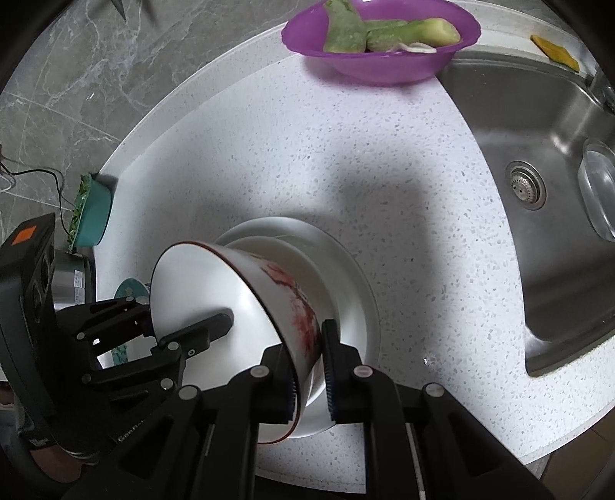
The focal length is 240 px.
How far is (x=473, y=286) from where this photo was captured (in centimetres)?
15.6

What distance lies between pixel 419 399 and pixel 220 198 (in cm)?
28.3

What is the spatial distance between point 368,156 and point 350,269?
12.7cm

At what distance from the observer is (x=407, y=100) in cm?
19.0

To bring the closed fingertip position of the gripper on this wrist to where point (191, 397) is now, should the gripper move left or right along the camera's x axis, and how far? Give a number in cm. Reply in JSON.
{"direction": "left", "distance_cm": 4.0}

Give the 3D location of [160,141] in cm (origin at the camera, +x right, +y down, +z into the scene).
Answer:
(-30.7, -26.1, 36.9)

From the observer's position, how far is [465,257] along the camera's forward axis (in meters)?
0.16

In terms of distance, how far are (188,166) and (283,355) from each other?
340 mm

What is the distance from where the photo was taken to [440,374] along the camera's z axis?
158 mm

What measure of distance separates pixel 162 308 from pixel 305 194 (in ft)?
0.53

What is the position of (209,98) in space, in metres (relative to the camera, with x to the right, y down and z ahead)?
(-0.180, -0.306, 0.321)

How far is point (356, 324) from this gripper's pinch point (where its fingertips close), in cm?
2.8

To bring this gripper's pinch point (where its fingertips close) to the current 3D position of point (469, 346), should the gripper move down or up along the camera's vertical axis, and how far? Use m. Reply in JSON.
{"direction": "down", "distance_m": 0.029}

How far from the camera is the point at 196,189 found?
0.29 meters

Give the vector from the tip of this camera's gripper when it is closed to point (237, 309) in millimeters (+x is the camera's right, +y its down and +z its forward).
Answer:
(-52, -5, 34)

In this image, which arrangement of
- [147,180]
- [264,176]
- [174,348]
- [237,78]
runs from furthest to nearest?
[147,180] → [237,78] → [264,176] → [174,348]

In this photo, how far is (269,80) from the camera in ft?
0.88

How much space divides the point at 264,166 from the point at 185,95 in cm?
26.6

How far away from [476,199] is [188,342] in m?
0.24

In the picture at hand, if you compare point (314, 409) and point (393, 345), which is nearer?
point (314, 409)

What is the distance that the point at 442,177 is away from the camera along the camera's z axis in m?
0.17

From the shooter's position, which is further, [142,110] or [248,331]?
[142,110]

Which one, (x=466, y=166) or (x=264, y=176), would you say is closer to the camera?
(x=466, y=166)

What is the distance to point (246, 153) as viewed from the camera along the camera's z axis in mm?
261

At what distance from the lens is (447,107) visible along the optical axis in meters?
0.17

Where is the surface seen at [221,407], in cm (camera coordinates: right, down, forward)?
(-2.6, 4.2, 5.7)

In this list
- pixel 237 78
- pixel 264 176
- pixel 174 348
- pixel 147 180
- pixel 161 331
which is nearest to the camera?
pixel 174 348
